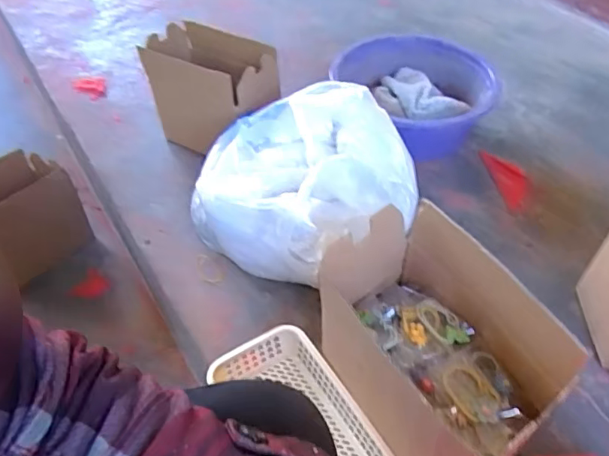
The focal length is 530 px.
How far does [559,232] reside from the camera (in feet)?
2.717

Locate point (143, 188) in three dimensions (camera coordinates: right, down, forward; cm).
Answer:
(-28.6, -6.9, 95.8)

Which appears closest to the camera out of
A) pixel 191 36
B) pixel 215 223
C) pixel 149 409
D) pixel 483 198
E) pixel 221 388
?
pixel 149 409

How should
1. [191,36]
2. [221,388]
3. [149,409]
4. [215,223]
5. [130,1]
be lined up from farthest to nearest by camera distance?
[130,1] > [191,36] > [215,223] > [221,388] > [149,409]

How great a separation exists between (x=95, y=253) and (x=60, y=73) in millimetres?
454

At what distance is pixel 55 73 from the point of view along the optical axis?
1.230 metres

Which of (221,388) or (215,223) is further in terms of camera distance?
(215,223)

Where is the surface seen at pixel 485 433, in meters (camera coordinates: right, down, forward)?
(0.174, 0.198, 0.499)

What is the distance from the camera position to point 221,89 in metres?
0.817

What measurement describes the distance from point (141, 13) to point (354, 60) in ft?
2.302

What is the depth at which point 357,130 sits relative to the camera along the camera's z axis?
0.746m

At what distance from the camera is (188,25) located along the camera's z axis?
937 mm

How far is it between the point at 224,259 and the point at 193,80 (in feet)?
0.896

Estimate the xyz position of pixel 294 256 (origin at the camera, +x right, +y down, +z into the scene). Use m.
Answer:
(-0.011, 0.037, 0.672)

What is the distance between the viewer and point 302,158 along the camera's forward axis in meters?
0.753

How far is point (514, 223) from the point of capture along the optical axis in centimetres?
81.9

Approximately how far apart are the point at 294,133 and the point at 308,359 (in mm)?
336

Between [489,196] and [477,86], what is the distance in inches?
9.94

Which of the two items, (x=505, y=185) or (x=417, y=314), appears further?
(x=505, y=185)

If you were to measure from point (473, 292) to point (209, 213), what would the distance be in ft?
1.155

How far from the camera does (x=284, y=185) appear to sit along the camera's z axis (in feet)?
2.317

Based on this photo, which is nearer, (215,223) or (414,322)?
(414,322)

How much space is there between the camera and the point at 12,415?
269 millimetres
